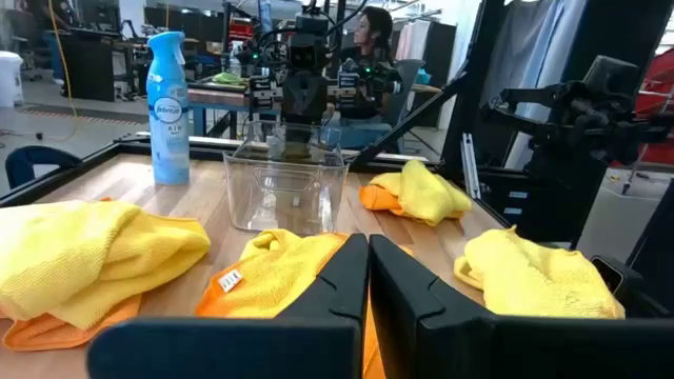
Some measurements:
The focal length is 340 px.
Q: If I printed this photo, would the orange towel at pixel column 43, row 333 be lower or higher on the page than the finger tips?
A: Lower
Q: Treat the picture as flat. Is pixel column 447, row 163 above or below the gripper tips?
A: Above
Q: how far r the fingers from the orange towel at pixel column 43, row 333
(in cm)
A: 31.3 cm
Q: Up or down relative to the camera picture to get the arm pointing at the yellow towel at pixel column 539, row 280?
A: Down
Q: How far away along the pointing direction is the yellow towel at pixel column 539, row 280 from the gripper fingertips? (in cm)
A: 17.7 cm
